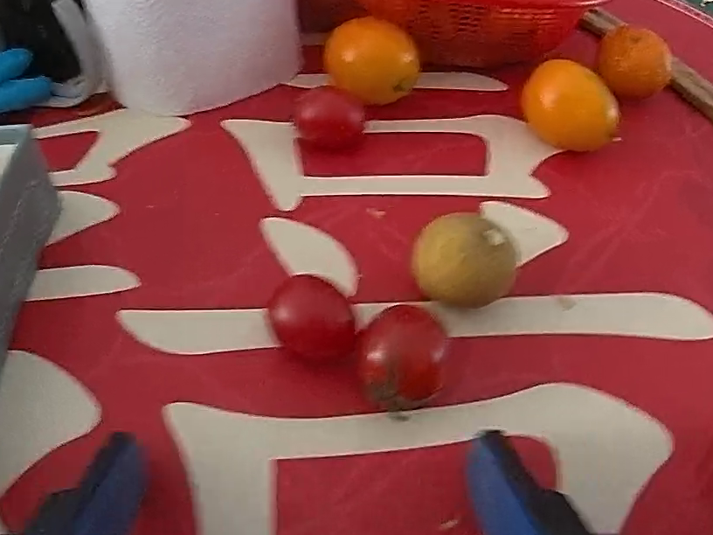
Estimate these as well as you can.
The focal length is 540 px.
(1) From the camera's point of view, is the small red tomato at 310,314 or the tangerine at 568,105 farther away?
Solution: I think the tangerine.
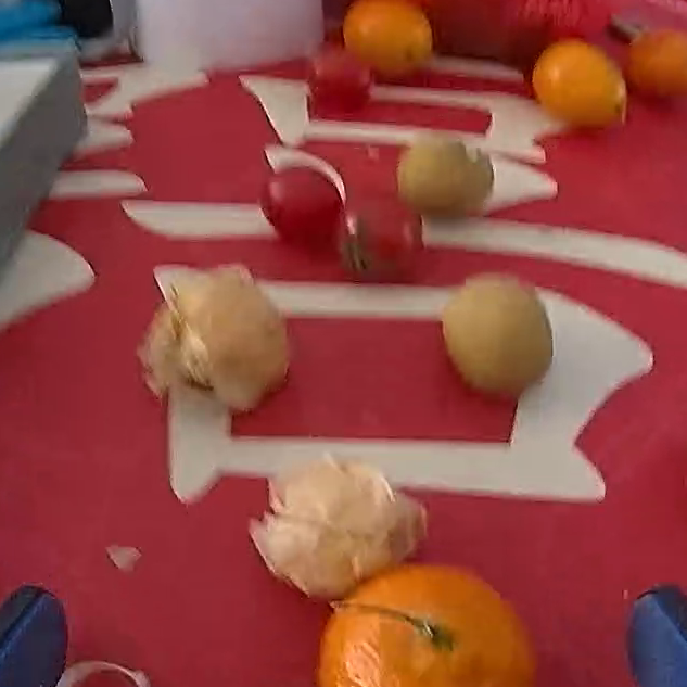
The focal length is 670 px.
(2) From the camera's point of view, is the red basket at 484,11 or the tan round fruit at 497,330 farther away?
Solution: I think the red basket.
